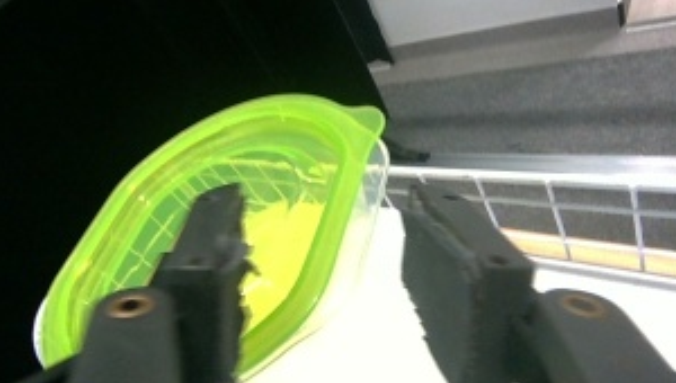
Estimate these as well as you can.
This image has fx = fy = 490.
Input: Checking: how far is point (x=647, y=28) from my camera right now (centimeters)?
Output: ~154.5 centimetres
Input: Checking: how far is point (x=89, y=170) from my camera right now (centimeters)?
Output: ~109.7 centimetres
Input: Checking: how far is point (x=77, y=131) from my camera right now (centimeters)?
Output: ~107.1 centimetres
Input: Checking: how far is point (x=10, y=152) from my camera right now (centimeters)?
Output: ~96.2 centimetres
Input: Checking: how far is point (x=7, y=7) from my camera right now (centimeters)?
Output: ~94.9 centimetres
